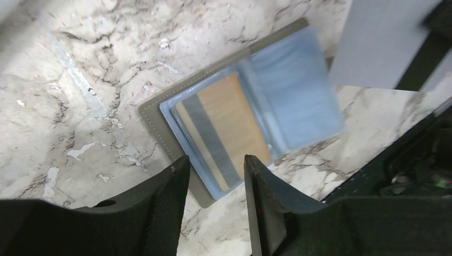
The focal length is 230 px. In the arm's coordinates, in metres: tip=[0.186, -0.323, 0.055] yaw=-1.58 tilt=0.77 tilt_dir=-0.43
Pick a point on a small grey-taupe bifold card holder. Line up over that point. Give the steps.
Small grey-taupe bifold card holder: at (253, 106)
Spot straight below the gripper: (199, 145)
Error right in the picture ≈ 0.047 m
Error up in the picture ≈ 0.029 m
Picture right, in the arm's axes = (cos(yaw), sin(yaw)) = (cos(-1.58), sin(-1.58)) = (-0.009, -1.000)
Picture up, in the arm's axes = (-sin(yaw), cos(yaw)) = (1.000, -0.009)
Move = error right × picture right + error up × picture up = 0.047 × (-0.009, -1.000) + 0.029 × (1.000, -0.009) = (0.029, -0.047) m
Goal = tip + move = (0.186, -0.323) + (0.029, -0.047) = (0.215, -0.370) m
Length of the move = √(0.029² + (-0.047)²) = 0.055 m
Lined up already (within 0.02 m)? 0.055 ≥ 0.02, so no
